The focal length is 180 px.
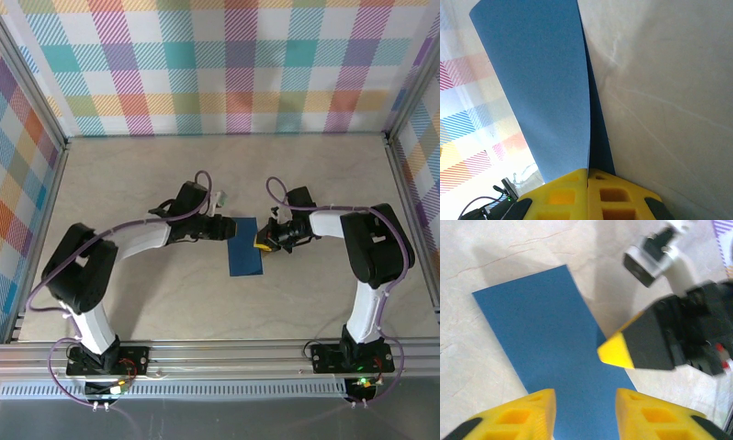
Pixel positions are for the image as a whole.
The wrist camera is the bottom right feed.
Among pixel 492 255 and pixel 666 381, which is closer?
pixel 492 255

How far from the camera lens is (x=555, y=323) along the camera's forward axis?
0.169 metres

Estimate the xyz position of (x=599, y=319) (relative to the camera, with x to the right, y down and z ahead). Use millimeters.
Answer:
(17, -13, 200)

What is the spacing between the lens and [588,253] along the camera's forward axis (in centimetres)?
20.1

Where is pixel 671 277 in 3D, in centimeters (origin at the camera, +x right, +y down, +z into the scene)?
(8.5, -5.2, 17.2)

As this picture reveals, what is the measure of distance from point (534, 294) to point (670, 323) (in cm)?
12.3

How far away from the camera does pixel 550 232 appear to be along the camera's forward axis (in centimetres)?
17.7

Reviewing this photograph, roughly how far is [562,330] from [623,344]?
0.059 metres

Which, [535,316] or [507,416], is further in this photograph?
[535,316]

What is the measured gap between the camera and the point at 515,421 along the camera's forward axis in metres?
0.073

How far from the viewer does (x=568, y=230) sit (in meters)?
0.190

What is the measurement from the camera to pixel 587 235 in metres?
0.204

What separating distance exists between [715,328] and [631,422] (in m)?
0.102

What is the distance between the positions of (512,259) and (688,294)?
15.0 cm

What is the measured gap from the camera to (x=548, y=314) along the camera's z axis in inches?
6.50

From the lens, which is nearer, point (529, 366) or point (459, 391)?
point (459, 391)

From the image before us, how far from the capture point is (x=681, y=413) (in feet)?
0.214
